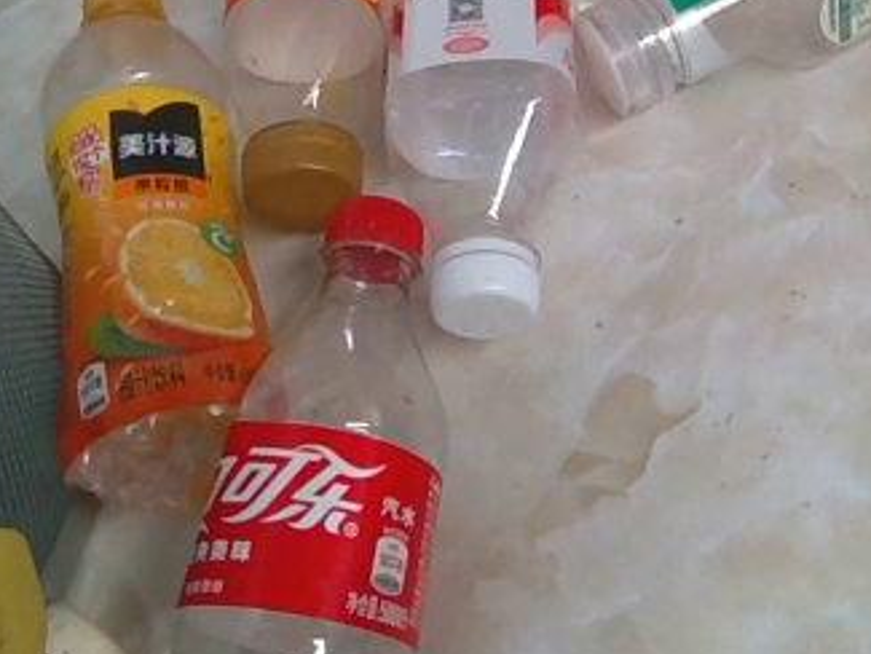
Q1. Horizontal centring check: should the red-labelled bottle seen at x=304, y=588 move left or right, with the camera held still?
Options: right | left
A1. right

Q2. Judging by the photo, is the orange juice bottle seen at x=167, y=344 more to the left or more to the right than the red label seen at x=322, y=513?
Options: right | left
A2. left

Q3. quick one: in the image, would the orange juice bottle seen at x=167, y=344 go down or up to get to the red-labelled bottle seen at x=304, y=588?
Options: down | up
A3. down

